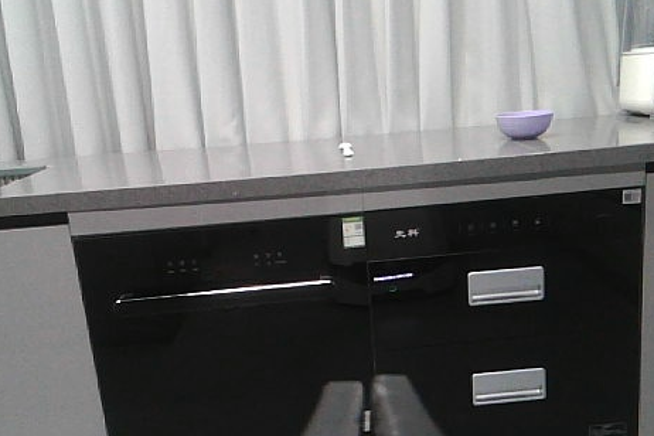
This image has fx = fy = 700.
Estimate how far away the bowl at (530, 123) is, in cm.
155.1
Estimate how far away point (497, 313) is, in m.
1.51
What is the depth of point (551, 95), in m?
2.03
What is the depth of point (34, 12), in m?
1.91
